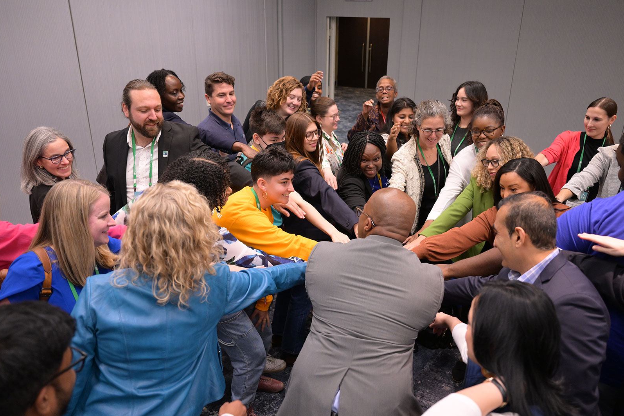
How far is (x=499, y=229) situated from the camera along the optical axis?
5.67 ft

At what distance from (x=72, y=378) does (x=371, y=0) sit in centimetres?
770

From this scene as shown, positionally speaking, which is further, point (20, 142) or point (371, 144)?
point (20, 142)

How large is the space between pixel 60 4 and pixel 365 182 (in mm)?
3743

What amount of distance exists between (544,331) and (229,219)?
1643mm

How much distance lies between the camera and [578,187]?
123 inches

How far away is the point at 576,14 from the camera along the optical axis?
18.9 feet

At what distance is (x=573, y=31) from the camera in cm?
583

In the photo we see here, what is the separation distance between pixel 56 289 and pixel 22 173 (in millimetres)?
1232

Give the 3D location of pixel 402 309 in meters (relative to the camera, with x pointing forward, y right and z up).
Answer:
(1.53, 0.33, -0.37)

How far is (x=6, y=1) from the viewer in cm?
419

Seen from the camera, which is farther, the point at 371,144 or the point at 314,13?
the point at 314,13

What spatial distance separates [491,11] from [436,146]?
4.20 metres

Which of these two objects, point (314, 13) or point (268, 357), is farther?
point (314, 13)

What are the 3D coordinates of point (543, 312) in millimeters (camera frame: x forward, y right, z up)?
(1208, 678, -307)

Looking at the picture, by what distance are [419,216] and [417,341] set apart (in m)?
0.99

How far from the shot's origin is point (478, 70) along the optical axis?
21.9 feet

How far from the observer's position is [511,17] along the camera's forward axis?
625 centimetres

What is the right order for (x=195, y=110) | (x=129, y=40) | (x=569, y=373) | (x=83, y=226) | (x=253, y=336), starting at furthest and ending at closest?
(x=195, y=110), (x=129, y=40), (x=253, y=336), (x=83, y=226), (x=569, y=373)

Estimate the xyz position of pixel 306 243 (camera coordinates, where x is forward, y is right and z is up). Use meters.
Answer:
(2.35, -0.03, -0.19)

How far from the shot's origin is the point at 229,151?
384cm

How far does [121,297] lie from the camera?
4.71 feet

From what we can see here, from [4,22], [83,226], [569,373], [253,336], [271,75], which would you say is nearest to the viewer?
[569,373]
